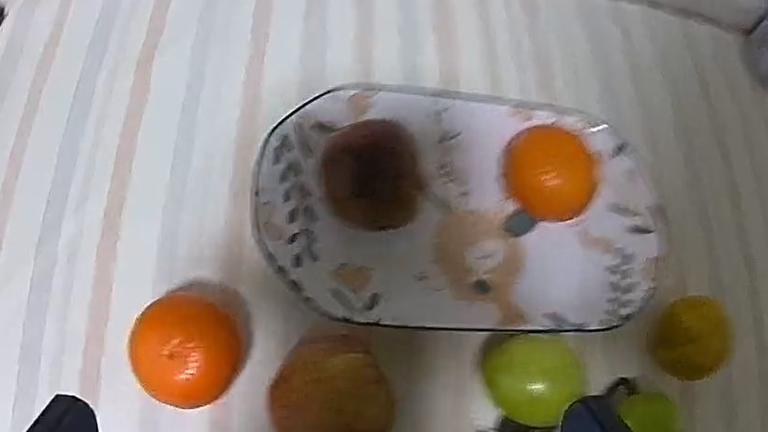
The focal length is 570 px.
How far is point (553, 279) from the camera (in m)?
0.35
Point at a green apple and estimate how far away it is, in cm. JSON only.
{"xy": [535, 375], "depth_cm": 29.3}
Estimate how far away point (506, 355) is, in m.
0.30
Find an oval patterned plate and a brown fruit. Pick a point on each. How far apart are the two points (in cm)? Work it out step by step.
Oval patterned plate: at (473, 266), depth: about 34.7 cm
Brown fruit: at (329, 391), depth: about 26.9 cm
Gap in the image plane: about 10.6 cm
Depth gap = 34.7 - 26.9 = 7.8 cm
Distance = sqrt(gap in the image plane^2 + depth gap^2) = sqrt(10.6^2 + 7.8^2) = 13.2 cm
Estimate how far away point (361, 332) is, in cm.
33.6
